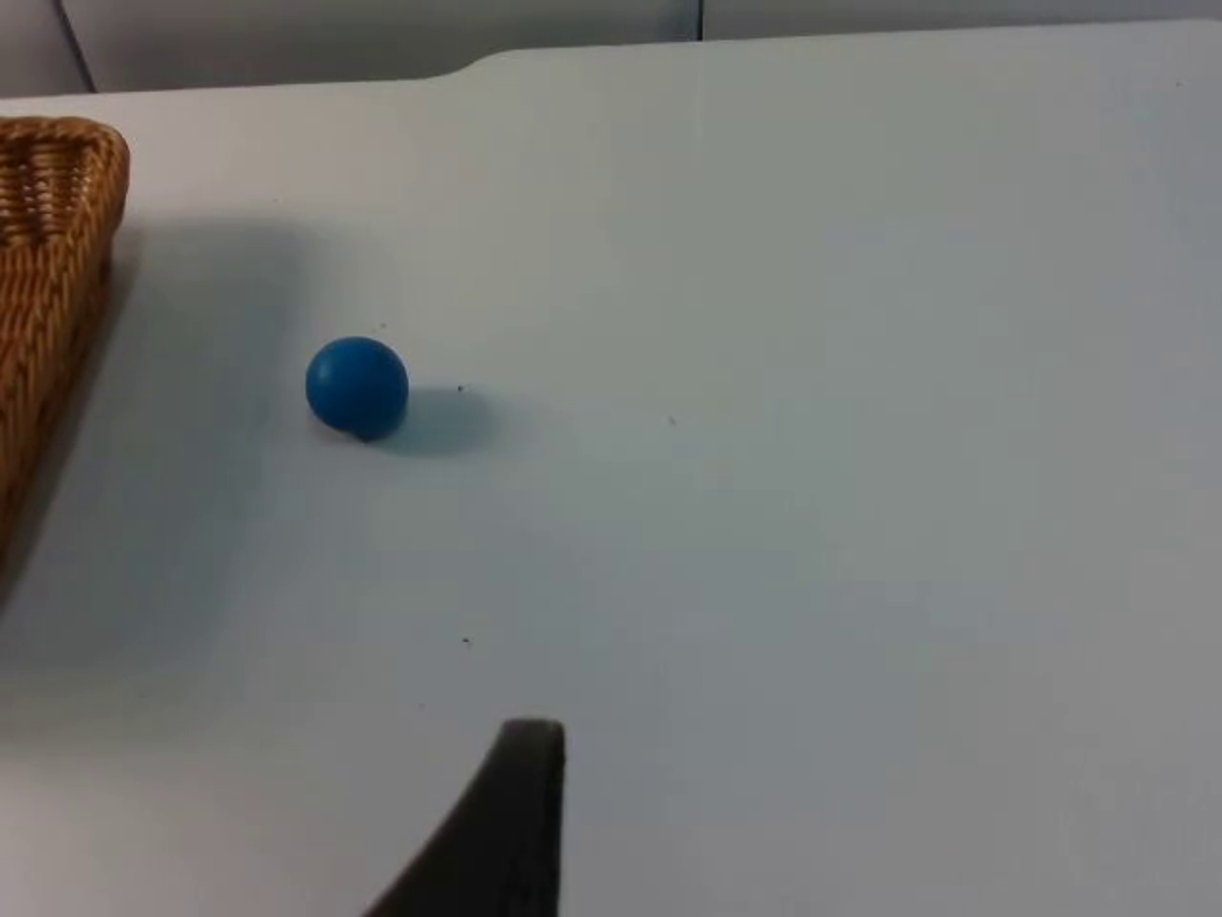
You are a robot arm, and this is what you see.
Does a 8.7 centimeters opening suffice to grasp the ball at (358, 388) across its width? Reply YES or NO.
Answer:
YES
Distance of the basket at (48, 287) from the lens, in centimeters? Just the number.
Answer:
49.8
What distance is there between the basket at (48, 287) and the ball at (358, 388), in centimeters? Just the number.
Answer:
13.9
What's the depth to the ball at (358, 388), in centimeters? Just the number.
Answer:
49.0
